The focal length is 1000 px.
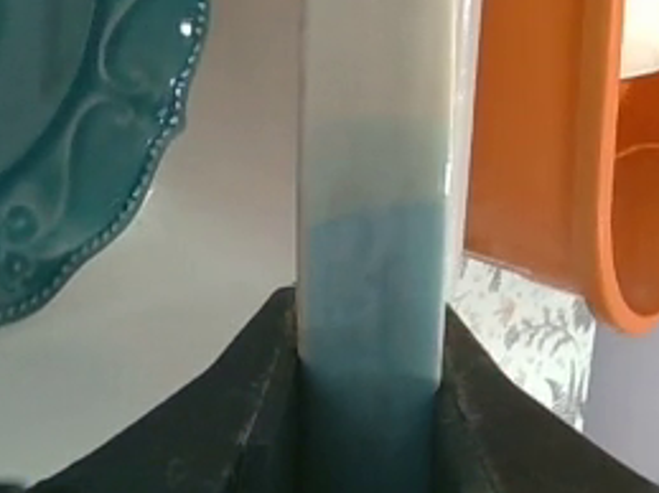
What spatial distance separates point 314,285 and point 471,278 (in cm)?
52.6

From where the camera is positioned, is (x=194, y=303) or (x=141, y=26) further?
(x=194, y=303)

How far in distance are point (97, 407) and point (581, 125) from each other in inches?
8.02

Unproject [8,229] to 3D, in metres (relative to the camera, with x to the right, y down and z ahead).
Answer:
(-0.097, -0.005, 0.306)

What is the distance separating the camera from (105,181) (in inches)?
12.78

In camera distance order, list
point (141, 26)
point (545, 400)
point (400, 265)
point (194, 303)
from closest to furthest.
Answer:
point (400, 265) → point (141, 26) → point (194, 303) → point (545, 400)

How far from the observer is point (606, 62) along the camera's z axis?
31.9cm

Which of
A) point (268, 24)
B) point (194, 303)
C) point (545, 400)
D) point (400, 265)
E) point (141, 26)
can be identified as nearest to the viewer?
point (400, 265)

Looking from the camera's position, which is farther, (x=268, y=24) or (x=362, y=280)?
(x=268, y=24)

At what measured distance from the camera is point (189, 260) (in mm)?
388

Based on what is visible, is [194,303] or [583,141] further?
[194,303]

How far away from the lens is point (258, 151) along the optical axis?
1.219 feet

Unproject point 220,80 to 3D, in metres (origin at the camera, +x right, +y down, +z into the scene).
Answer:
(-0.040, -0.062, 0.367)

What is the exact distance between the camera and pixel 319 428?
0.11 meters

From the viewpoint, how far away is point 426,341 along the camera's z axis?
10.7 cm

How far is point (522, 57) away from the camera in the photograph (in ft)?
1.11

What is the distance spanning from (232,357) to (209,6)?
24.0 cm

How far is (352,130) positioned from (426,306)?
0.066 feet

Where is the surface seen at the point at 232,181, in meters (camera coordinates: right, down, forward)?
(-0.036, -0.025, 0.378)

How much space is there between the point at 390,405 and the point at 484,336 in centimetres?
55.6

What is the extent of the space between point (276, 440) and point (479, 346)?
0.04 meters

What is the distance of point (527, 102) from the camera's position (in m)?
0.34

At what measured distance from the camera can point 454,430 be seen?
0.307ft
